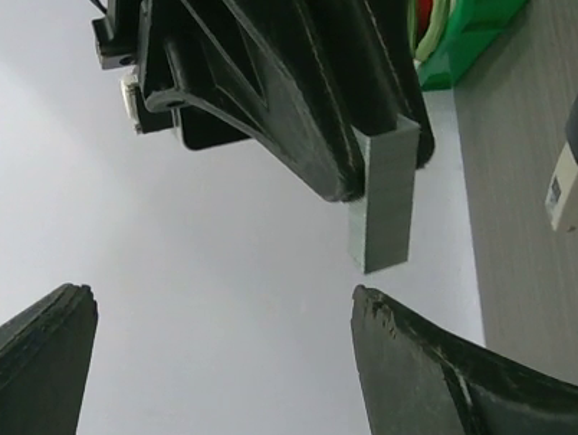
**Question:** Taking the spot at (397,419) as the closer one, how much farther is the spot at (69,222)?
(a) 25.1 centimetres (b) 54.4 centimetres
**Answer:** b

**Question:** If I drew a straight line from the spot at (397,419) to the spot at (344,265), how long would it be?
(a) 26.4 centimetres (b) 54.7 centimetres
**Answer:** b

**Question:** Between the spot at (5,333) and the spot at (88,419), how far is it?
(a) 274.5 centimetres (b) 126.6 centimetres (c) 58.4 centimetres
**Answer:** c

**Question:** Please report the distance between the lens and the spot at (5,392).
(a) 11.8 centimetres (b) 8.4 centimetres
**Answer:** b

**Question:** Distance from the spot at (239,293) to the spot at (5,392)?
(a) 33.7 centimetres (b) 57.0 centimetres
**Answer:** b

